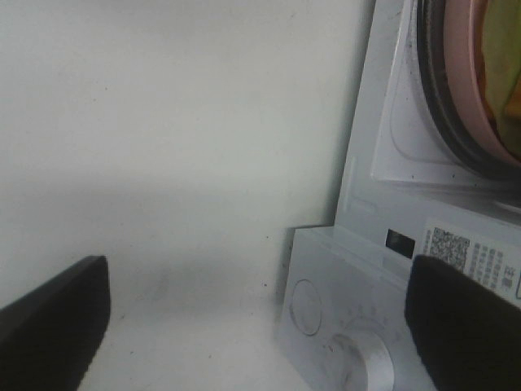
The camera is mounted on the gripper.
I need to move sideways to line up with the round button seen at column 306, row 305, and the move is 1.4 inches to the right.
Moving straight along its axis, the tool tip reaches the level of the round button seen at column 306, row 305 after 5.1 inches.
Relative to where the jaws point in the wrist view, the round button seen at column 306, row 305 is 4.3 inches down.
